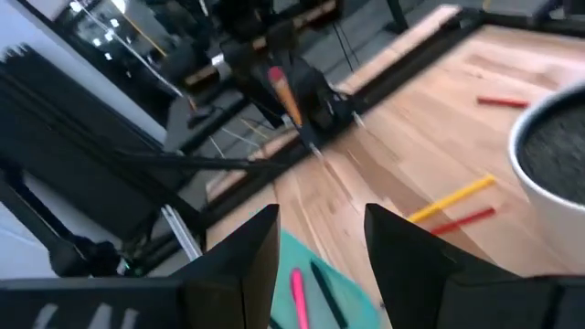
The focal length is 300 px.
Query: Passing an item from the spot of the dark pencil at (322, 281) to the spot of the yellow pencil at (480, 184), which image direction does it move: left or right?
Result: right
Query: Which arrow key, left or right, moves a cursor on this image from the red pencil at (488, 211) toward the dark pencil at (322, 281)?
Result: left
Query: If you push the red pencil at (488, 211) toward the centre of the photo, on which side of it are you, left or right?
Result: right
